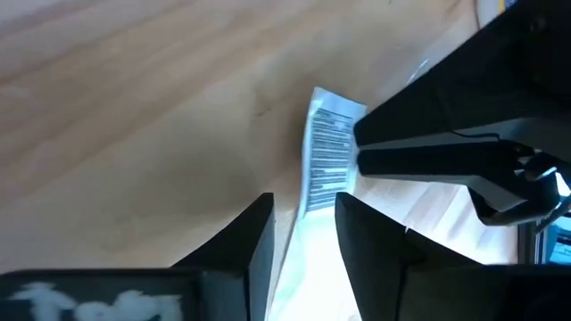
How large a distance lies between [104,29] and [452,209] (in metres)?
0.26

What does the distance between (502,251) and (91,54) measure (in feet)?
1.59

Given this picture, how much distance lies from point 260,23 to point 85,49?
0.175 ft

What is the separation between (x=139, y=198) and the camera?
0.08 metres

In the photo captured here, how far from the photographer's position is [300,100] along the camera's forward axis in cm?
11.5

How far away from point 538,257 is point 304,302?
0.50m

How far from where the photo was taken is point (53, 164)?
0.224ft

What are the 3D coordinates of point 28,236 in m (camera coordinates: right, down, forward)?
(-0.060, 0.018, 0.068)

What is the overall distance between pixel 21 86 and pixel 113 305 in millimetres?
57

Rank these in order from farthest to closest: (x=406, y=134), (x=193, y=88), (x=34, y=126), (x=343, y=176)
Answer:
1. (x=343, y=176)
2. (x=406, y=134)
3. (x=193, y=88)
4. (x=34, y=126)

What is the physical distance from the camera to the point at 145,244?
0.280 ft

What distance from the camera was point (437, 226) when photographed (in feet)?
0.75

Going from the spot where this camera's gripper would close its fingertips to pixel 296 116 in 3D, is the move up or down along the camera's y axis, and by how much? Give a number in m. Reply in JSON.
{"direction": "up", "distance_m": 0.036}

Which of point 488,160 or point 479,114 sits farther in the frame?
point 488,160

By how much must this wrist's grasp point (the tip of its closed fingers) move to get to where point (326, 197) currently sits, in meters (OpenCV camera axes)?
(0.008, -0.001, 0.023)

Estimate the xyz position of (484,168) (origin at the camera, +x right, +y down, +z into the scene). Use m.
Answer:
(0.095, 0.004, 0.138)

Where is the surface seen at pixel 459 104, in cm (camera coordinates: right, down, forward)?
(6.3, -2.0, 10.4)

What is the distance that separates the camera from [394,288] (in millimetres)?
64

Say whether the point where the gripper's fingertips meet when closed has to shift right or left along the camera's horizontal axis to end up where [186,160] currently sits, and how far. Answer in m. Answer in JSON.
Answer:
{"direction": "left", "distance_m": 0.041}

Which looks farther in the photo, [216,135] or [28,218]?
[216,135]

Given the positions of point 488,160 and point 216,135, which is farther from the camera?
point 488,160

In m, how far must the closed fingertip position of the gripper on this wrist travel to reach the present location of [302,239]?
0.03

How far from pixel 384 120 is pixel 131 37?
3.62 inches

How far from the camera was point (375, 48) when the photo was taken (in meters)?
0.14

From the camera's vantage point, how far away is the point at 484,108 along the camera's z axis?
9.9 cm

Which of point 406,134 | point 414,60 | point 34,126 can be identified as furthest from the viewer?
point 414,60

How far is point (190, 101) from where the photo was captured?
8.7cm
